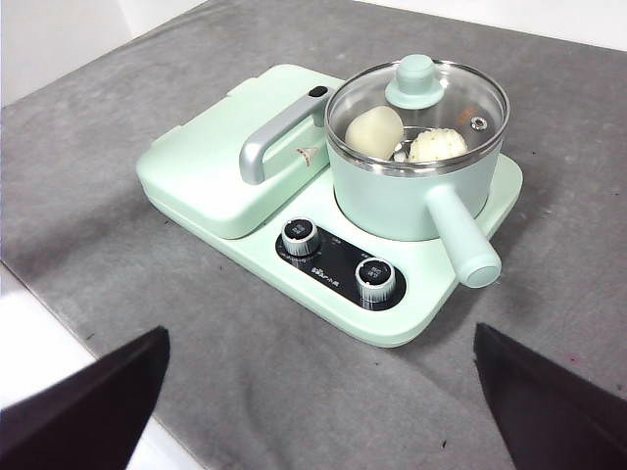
Operator: For this image, determine the depth of the smooth cream roll seen at 374,130. Use inches. Return JSON.
Robot: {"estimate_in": 16.4}
Operator: For this image, determine the depth of the pleated round bun seen at 438,146. Use inches. Return JSON.
Robot: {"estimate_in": 15.2}
Operator: For this image, determine the depth of the point at 375,128. Use inches. Return JSON.
Robot: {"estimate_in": 16.4}
Operator: For this image, determine the depth of the point at 431,363. Use inches. Return JSON.
Robot: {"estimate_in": 15.1}
